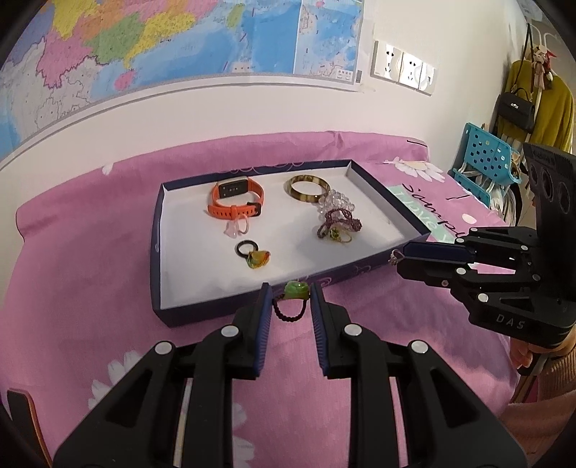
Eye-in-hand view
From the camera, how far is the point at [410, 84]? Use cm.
The point at [410, 84] sits about 39.7 cm away.
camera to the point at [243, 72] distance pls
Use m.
Maybe 0.281 m.
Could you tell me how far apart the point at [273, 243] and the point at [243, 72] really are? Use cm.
Close to 27.7 cm.
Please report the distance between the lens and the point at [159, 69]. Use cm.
The camera is 21.9 cm from the point at [159, 69].
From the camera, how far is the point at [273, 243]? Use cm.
It's roughly 23.7 cm from the lens.
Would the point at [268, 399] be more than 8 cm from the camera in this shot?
yes
